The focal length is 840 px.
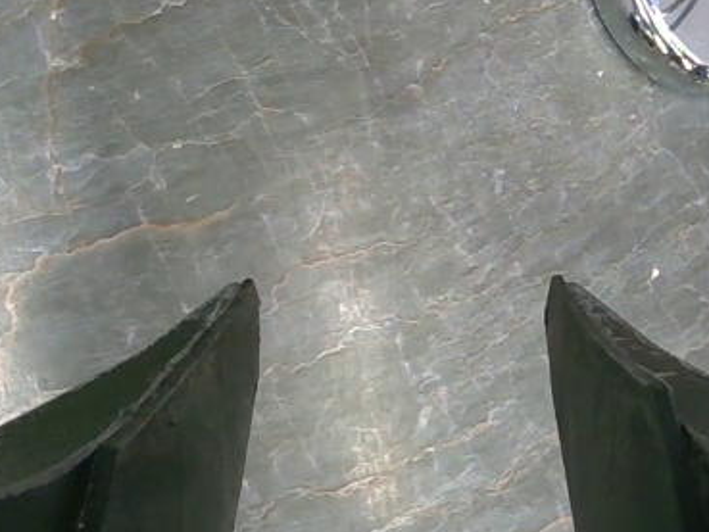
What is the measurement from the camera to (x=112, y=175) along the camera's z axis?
294 mm

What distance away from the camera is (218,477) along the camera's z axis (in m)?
0.119

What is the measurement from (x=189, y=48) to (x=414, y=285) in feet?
0.415

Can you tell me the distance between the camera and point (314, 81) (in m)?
0.311

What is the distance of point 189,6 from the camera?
0.292 m

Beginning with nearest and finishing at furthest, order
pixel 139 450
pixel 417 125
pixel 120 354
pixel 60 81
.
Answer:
pixel 139 450 → pixel 60 81 → pixel 120 354 → pixel 417 125

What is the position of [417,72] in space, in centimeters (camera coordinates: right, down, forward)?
(2.5, -7.7, 32.4)

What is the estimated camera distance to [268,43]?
0.303 m

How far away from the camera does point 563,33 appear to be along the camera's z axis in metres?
0.342

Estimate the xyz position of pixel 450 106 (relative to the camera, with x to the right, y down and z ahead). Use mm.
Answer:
(39, -65, 331)

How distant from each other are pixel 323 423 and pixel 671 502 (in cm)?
26.3

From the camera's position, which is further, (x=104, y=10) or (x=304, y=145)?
(x=304, y=145)

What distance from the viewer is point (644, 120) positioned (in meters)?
0.362

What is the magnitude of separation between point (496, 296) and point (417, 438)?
2.66 inches

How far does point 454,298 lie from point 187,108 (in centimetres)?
13.2

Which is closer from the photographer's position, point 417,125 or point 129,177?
point 129,177

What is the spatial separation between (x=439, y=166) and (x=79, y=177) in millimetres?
135

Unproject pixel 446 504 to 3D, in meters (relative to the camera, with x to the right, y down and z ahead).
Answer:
(0.040, 0.101, 0.362)

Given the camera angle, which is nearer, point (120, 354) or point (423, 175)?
point (120, 354)

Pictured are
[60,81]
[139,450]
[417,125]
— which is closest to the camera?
[139,450]

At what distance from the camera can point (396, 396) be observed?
0.345m

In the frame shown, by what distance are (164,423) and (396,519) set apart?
0.278 meters

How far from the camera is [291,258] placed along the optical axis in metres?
0.320
